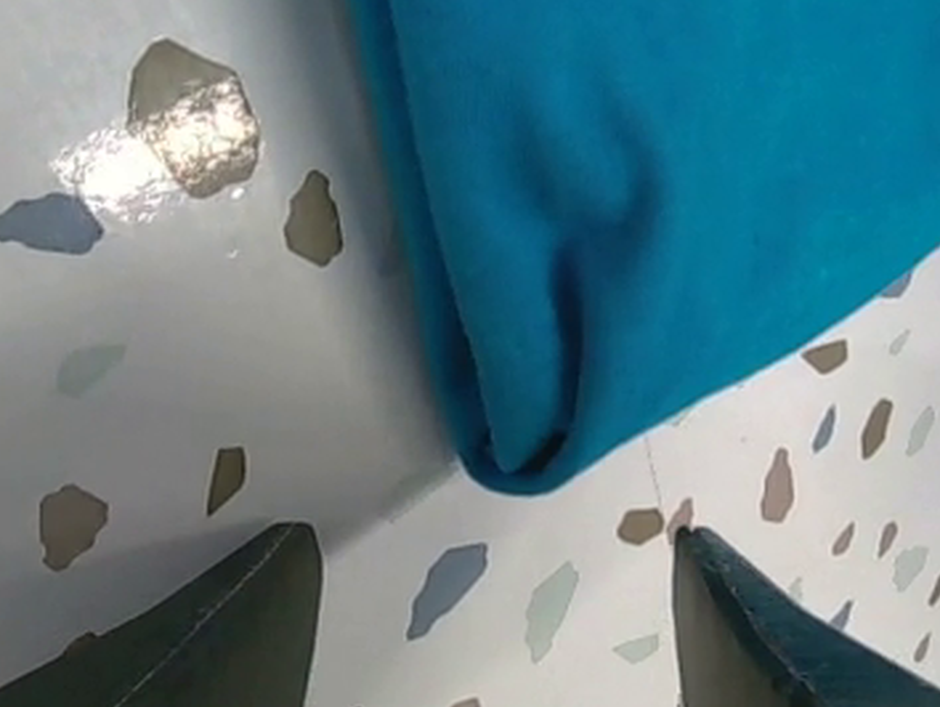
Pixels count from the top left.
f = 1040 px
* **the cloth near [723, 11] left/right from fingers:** Right by 3 centimetres.
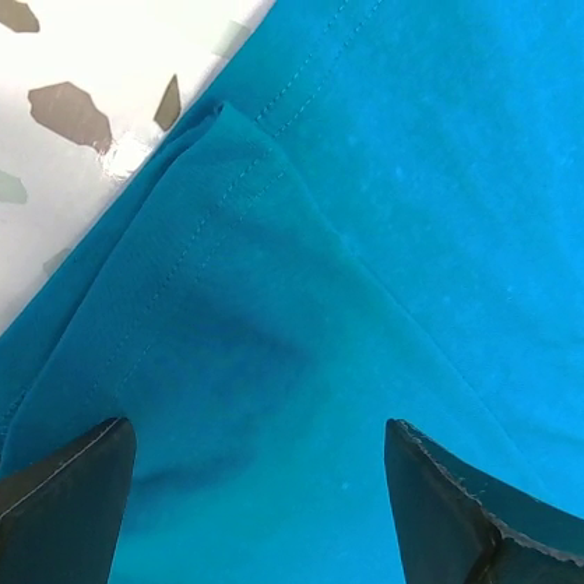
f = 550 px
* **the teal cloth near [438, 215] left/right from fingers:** Right by 6 centimetres.
